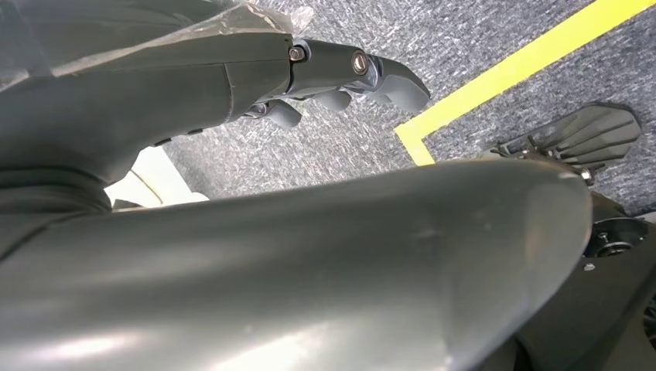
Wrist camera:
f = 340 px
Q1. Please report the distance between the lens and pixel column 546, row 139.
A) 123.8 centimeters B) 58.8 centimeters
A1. B

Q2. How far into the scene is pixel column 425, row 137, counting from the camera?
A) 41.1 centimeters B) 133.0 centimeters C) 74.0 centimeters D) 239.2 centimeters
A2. C

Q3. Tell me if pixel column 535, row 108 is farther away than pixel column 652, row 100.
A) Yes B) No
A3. A

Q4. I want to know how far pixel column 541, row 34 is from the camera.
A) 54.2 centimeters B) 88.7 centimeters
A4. A

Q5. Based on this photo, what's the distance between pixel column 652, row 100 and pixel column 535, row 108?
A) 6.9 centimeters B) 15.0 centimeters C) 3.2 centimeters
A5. B

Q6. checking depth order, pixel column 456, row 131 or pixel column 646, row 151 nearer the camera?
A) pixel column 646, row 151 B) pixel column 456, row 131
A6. A

